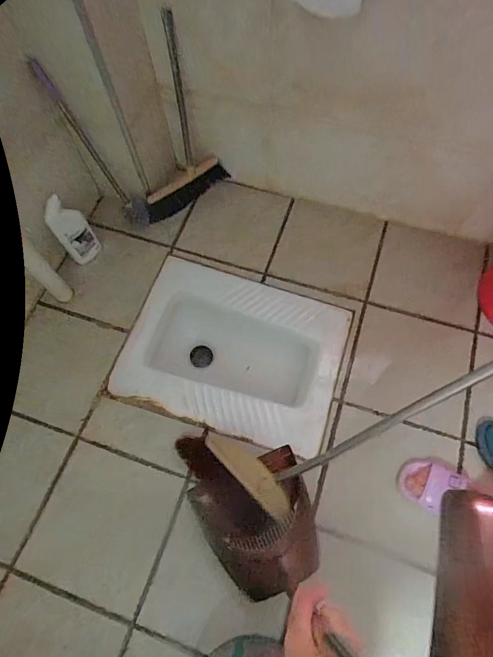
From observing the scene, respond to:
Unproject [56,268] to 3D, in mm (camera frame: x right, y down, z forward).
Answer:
(-566, -180, 1139)

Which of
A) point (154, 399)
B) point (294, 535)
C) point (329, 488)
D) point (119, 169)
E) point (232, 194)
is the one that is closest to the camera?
point (294, 535)

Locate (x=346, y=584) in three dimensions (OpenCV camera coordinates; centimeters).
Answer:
(20.9, 53.2, 79.6)

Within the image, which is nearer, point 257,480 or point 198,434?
point 257,480

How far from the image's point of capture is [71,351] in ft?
3.636

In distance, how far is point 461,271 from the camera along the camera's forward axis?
1168 mm

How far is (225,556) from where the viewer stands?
76.5cm

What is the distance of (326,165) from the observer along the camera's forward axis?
125.9 centimetres

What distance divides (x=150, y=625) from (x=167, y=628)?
37mm

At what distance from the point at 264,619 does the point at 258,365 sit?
627 millimetres

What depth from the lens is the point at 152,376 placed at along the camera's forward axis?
1.039m

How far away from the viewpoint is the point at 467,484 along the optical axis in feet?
2.947

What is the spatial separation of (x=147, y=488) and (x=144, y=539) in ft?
0.352

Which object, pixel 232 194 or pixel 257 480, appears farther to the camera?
pixel 232 194

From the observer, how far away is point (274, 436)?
954mm

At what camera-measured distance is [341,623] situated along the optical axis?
0.747 m

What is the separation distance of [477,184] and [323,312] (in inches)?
19.88

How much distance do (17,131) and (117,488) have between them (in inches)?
38.64

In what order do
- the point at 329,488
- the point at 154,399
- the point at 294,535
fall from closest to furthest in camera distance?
the point at 294,535, the point at 329,488, the point at 154,399

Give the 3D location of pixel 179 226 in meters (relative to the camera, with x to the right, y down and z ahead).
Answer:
(-0.225, -0.344, 1.283)

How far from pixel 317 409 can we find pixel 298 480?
0.225 m

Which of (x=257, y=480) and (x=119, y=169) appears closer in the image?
(x=257, y=480)

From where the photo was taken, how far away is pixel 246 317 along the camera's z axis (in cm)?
115.6
